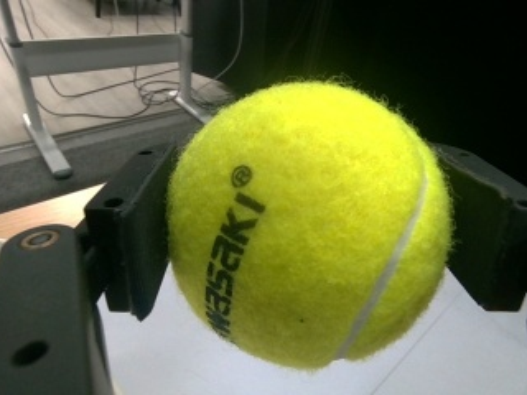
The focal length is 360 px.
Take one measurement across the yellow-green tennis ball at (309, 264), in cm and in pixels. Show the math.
Physical size ≈ 6.6 cm
Edges: (309, 83), (309, 367)
Size in pixels = 367 − 83 = 284 px
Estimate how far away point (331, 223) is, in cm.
6.9
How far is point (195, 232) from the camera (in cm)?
8.1
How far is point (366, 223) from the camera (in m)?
0.07
